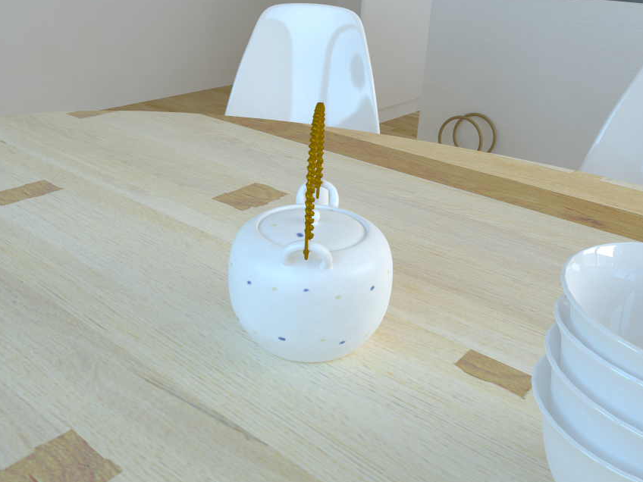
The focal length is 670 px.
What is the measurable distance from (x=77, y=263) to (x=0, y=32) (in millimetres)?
3205

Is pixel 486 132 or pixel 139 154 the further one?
pixel 486 132

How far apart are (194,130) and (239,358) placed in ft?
2.31

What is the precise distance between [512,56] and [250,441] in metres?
2.05

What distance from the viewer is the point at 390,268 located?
1.90 feet

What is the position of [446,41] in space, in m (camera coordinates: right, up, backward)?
(0.45, 0.72, -2.39)

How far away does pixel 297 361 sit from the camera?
0.59 meters

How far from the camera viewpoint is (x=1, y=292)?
664mm

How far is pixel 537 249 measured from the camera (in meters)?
0.82

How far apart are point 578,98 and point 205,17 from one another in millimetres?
2953

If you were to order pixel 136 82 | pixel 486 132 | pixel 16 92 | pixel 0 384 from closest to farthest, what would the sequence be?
1. pixel 0 384
2. pixel 486 132
3. pixel 16 92
4. pixel 136 82

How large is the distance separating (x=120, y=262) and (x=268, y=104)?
3.49ft

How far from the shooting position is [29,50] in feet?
11.6

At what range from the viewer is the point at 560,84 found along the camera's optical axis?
2.20m

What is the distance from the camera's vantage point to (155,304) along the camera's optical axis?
0.66 metres

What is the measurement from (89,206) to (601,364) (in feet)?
2.23

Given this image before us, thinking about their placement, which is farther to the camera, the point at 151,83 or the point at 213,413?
the point at 151,83

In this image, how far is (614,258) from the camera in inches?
18.1

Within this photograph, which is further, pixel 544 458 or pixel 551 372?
pixel 544 458

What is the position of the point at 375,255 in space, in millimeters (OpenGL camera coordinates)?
(45, -11, -560)

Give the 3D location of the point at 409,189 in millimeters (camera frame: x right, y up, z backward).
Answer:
(128, 75, -985)

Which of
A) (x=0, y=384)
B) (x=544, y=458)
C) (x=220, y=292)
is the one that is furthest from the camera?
(x=220, y=292)

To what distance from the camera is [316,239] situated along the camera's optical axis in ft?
1.83
